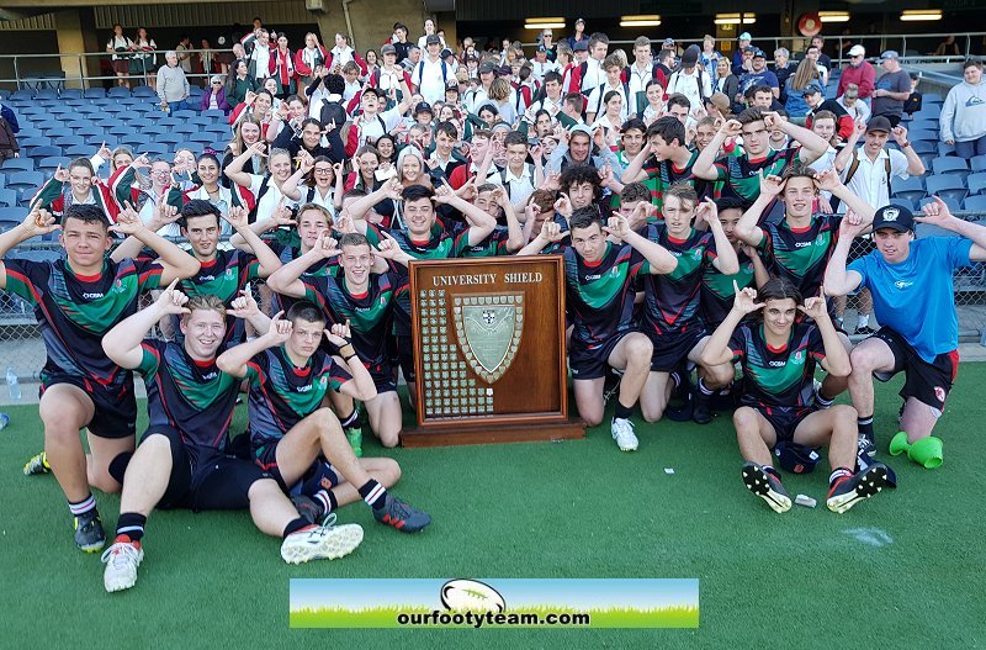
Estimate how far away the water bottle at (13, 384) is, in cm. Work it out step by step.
Endpoints: (9, 368), (16, 400)
Physical size ~ 23.4 cm
Apparent size = sqrt((16 - 9)**2 + (400 - 368)**2) = 33 px
Focal length ~ 850 px
Distance = focal length * physical size / apparent size = 850 * 23.4 / 33 = 602.7 cm
